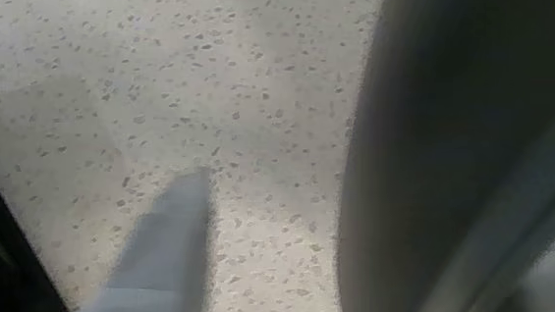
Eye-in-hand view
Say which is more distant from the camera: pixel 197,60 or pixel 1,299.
Pixel 197,60
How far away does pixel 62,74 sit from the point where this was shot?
30.7 cm
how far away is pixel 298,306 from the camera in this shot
23.6 cm
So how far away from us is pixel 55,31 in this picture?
32.4 cm
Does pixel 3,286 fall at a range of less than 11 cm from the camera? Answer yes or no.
No
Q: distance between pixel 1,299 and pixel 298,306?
10.7 cm
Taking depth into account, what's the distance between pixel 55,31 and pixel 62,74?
3.0 cm
